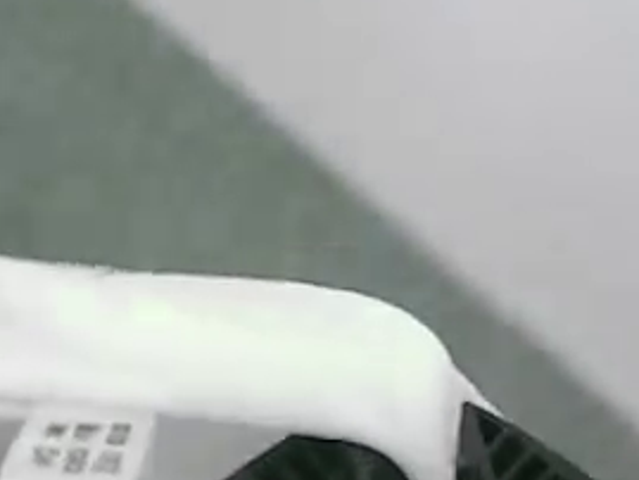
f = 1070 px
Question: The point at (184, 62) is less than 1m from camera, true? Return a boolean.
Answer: true

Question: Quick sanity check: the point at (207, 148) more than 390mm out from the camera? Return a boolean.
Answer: true

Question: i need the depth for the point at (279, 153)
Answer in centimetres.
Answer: 55cm

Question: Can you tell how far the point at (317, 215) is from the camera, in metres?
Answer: 0.54m

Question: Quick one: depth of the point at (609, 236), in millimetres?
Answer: 511mm

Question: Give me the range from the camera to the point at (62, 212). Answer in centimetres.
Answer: 48cm

